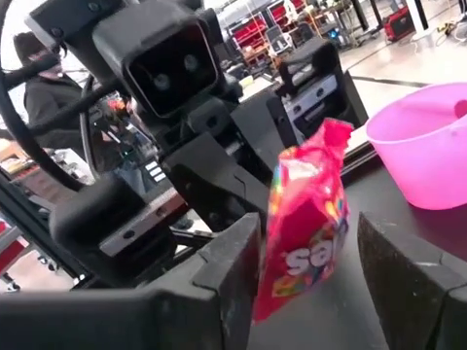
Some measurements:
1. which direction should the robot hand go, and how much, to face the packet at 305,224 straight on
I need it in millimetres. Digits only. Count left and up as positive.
[3, 6]
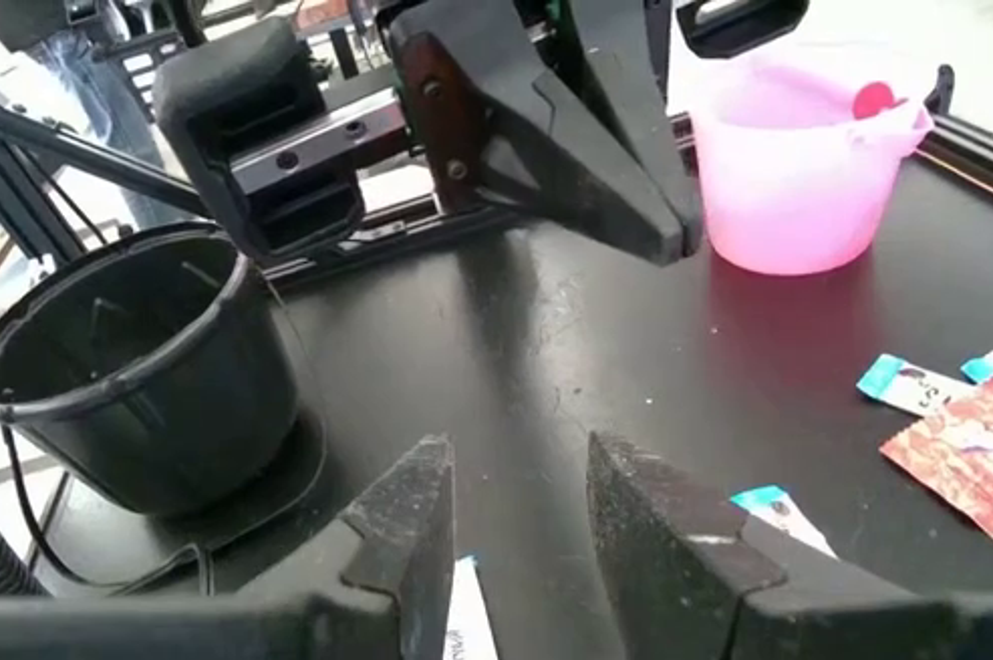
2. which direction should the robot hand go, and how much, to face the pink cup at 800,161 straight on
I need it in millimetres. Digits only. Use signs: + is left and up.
[-198, 29]
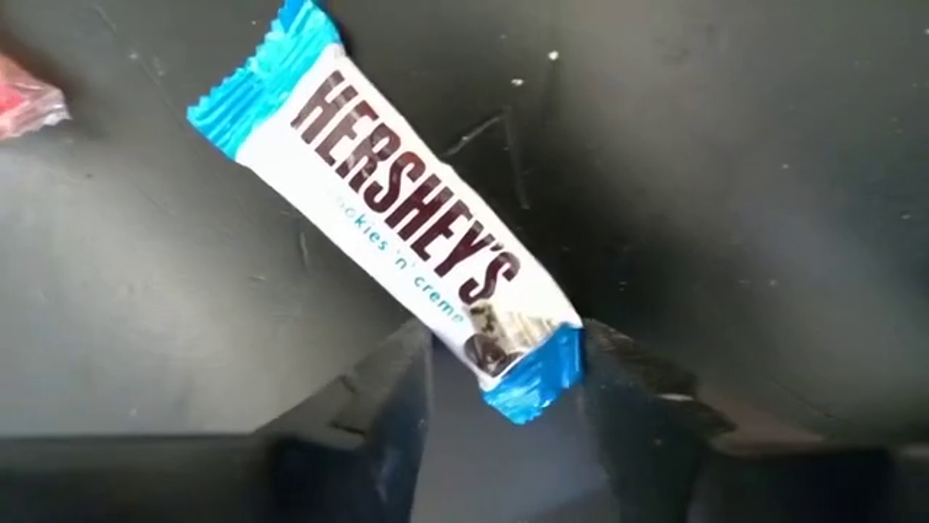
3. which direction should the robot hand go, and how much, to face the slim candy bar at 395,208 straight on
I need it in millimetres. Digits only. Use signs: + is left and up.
[23, 34]
